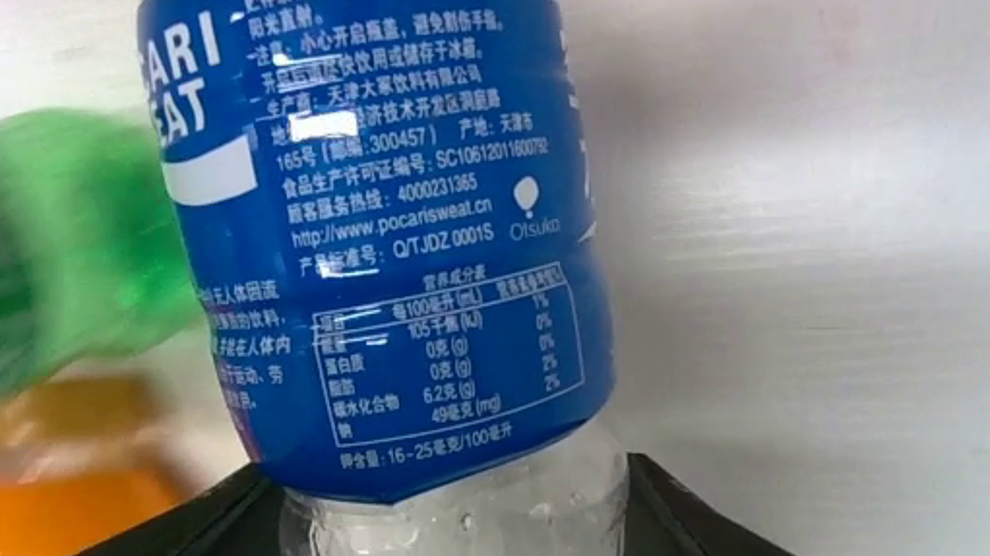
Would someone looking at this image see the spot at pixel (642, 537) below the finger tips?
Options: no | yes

yes

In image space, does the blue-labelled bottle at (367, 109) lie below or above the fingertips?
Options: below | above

above

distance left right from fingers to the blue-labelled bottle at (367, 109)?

left: 1.0 cm

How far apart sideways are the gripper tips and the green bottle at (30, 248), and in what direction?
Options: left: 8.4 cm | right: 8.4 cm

left: 8.4 cm

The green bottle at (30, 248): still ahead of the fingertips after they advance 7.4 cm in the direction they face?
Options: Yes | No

No

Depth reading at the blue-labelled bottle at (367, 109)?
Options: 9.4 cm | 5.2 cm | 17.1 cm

9.4 cm

